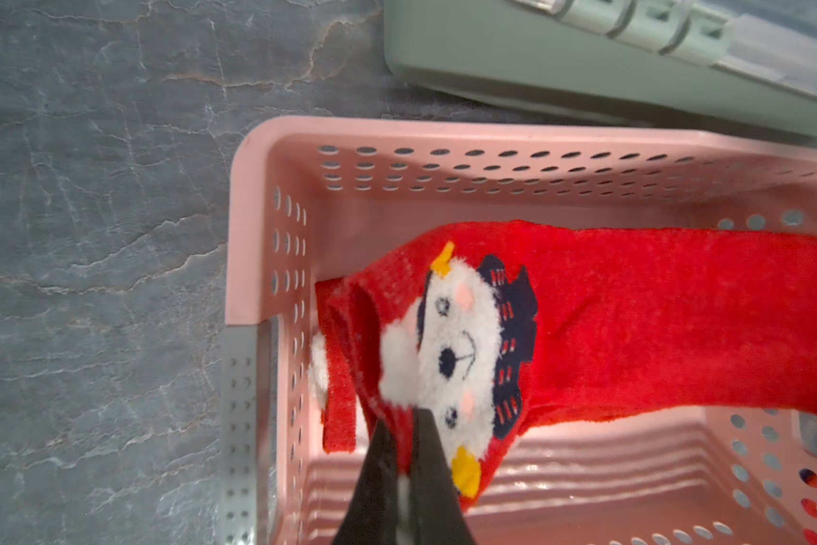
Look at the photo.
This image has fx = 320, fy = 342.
### Before grasping the basket located at (688, 475), what lateral and vertical alignment move is needed? [cm] Digits only. Positive means left and up.
-19.4, -13.8

### Horizontal and vertical move so the jaws point at the red bear-face sock located at (538, 295)? [cm] Digits only. Use signs: + is left and up.
-5.7, +1.1

### How far does the arm still need to advance before the fingertips are even with the basket located at (688, 475)? [cm] Digits only.
6.9

